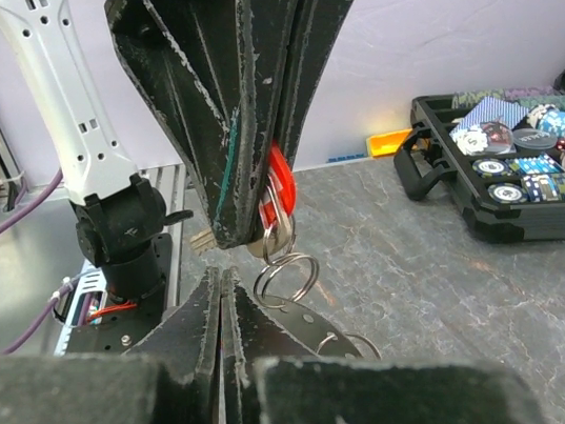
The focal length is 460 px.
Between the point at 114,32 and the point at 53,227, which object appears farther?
the point at 53,227

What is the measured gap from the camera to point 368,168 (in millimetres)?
711

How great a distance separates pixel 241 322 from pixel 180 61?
0.085 meters

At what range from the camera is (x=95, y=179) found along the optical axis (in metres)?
0.398

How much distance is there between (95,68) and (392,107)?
0.483 meters

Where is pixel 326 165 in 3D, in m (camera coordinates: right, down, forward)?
(0.067, -0.072, 0.731)

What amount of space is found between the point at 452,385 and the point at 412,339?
0.434 metres

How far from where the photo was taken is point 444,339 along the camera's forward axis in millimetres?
438

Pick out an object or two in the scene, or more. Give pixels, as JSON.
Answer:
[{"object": "dark grey keyring strap", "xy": [314, 322]}]

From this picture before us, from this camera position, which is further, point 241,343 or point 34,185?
point 34,185

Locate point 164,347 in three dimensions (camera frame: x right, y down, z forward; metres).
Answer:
(-0.021, 0.024, 0.078)

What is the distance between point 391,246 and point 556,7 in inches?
18.66

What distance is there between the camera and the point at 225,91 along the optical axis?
0.414ft

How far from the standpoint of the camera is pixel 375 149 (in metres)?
0.774

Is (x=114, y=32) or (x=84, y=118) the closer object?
(x=114, y=32)

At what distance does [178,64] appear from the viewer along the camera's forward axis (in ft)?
0.455

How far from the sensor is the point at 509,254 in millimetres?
529

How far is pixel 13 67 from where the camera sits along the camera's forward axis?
64.3cm
